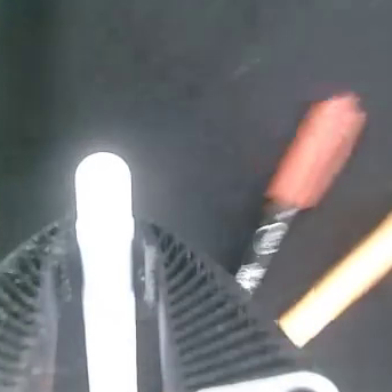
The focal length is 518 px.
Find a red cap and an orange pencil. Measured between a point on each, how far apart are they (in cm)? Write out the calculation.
Red cap: at (304, 175), depth ≈ 19.4 cm
Orange pencil: at (373, 263), depth ≈ 20.5 cm
Offset in the image plane ≈ 4.6 cm
Depth offset = 20.5 − 19.4 = 1.1 cm
Straight-line distance = √(offset in the image plane² + depth offset²) = √(4.6² + 1.1²) = 4.7 cm
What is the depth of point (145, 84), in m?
0.193
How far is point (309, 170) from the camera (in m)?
0.194
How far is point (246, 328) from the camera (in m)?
0.095
